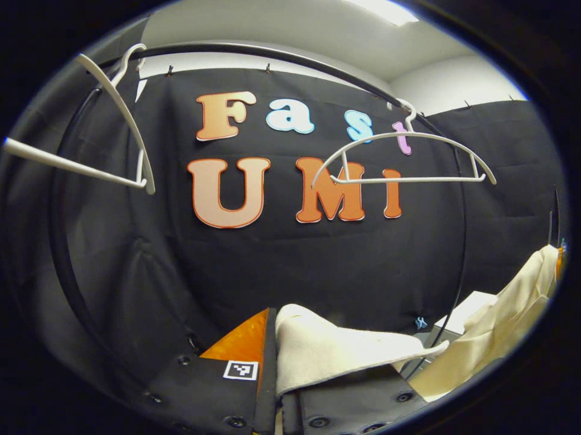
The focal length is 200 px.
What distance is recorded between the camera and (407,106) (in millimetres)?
284

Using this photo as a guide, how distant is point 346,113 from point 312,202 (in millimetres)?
726

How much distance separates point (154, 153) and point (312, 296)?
40.00 inches

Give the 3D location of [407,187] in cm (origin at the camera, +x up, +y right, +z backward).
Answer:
(19.9, 68.7, -97.3)

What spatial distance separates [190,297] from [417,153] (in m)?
1.653

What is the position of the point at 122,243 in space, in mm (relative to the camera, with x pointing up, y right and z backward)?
(-108, -620, -511)

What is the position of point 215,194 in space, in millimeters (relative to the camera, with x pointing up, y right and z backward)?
(106, -297, -720)

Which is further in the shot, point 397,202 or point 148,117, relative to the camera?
point 397,202

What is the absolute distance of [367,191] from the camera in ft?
2.916

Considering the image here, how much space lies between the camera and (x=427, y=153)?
1.098 metres

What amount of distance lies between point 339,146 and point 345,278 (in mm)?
732

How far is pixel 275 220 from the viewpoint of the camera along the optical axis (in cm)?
77.0

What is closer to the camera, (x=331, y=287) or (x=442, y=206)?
(x=331, y=287)

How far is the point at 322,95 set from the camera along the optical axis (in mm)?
953

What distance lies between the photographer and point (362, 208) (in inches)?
34.30

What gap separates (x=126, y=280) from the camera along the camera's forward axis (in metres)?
0.485

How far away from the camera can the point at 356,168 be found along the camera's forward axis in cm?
88.5

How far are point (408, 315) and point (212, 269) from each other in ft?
4.044

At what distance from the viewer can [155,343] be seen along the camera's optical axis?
48.3 cm

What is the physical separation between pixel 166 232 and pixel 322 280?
2.318 ft

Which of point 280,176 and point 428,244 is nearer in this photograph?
point 280,176
